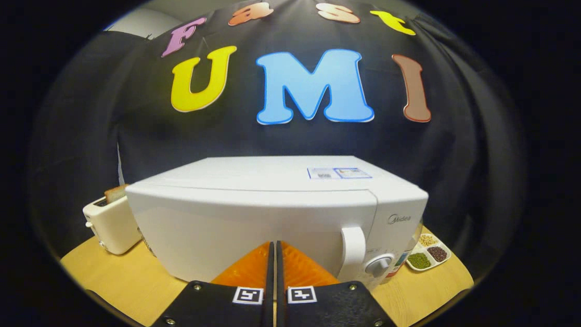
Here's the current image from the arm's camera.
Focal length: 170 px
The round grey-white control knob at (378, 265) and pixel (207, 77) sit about 75 cm from each other.
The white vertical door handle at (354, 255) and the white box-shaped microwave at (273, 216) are 8 cm apart.
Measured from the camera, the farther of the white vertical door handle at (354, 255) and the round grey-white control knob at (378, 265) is the round grey-white control knob.
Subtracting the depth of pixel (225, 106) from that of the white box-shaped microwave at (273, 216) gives -38 cm.
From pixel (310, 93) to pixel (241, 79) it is 24 cm.
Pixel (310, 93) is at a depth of 47 cm.
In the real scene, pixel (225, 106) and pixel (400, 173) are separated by 63 cm, point to point.
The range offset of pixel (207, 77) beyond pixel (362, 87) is 7 cm.
